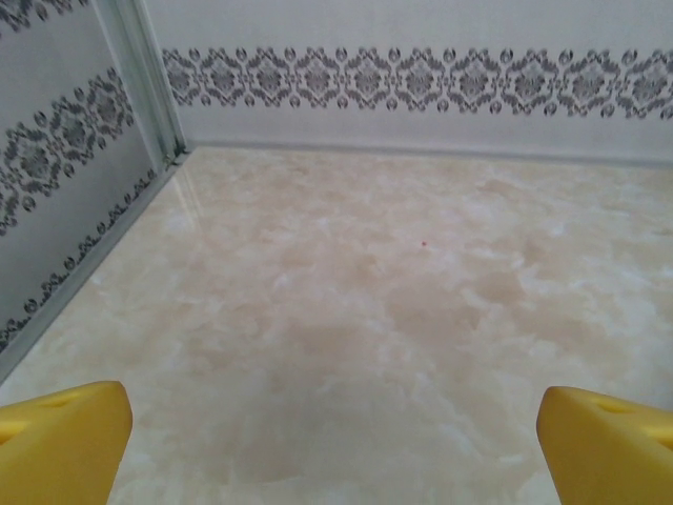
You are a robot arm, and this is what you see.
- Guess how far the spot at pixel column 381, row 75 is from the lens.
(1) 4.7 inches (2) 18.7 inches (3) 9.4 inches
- (2) 18.7 inches
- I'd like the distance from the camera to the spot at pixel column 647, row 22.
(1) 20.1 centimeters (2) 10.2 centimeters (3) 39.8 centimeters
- (3) 39.8 centimeters
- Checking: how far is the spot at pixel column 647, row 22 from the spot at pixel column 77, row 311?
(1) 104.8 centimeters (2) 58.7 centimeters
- (2) 58.7 centimeters
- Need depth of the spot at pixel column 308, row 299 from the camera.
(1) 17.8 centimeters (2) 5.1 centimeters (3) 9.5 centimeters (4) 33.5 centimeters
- (4) 33.5 centimeters
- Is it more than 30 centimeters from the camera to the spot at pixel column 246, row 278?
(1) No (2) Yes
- (2) Yes
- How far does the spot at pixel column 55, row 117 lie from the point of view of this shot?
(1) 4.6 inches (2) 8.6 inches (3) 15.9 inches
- (3) 15.9 inches
